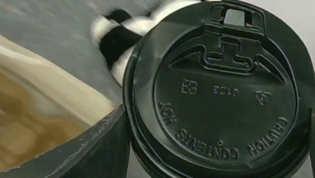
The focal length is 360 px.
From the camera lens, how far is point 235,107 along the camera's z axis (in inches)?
5.53

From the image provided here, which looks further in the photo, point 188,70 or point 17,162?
point 17,162

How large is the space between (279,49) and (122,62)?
18.06 inches

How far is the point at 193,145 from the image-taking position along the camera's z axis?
134 millimetres

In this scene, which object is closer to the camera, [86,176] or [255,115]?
[86,176]

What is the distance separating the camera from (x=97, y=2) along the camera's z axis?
0.690 metres

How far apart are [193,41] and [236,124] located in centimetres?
4.1

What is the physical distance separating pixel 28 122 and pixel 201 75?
15.40 inches

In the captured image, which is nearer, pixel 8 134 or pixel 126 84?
pixel 126 84

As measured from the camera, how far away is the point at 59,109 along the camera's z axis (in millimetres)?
502

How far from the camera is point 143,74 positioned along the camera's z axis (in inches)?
5.74

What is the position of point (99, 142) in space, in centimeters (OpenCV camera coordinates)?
(-1.6, 1.6, 11.2)

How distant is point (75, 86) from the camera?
35.5 cm

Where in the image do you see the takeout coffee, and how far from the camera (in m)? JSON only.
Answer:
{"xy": [223, 95], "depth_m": 0.143}

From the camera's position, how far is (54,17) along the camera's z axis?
0.647 meters

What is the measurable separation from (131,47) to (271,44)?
0.453m

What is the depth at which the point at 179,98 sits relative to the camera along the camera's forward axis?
0.468ft

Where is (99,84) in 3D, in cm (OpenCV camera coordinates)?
(-9.0, -0.9, 61.3)
